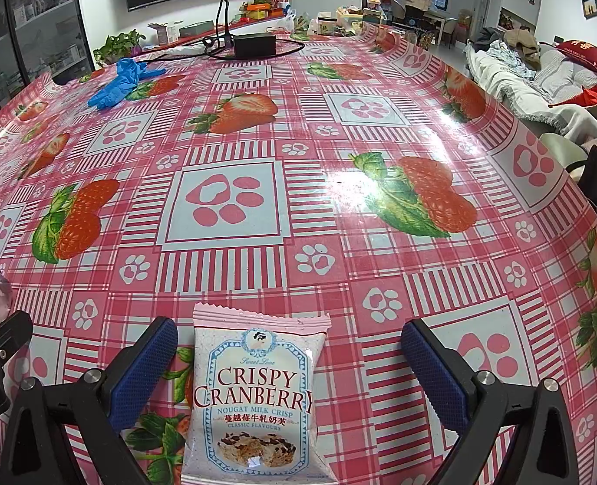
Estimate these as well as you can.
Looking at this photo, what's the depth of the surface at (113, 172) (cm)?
Roughly 17.0 cm

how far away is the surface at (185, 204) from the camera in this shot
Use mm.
Roughly 149 mm

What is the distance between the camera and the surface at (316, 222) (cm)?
Roughly 14.4 cm

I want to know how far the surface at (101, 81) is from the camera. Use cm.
Roughly 34.5 cm

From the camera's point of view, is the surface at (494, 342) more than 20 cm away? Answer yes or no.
No

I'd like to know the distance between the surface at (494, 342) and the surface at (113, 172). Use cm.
Roughly 27.8 cm

